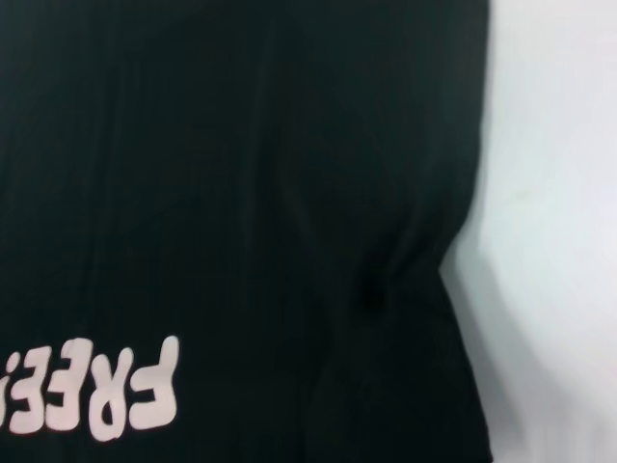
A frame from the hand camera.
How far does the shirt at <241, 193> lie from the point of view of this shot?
0.323 m

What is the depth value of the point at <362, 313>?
0.254 m

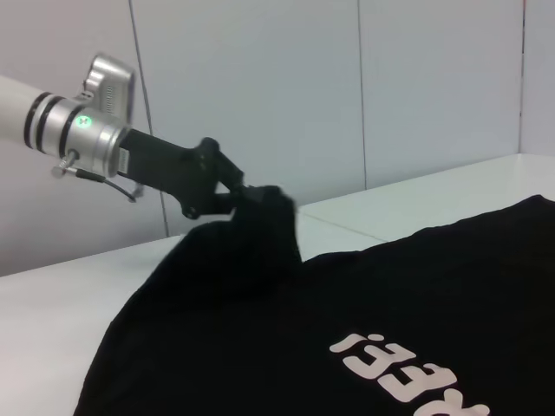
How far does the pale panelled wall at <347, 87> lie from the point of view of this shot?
0.951 m

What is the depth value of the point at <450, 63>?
1.029 m

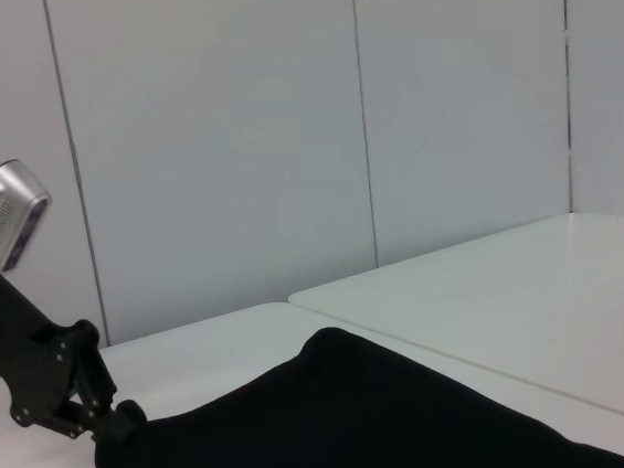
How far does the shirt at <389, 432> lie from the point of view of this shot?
0.469 m

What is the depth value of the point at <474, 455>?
0.431 m

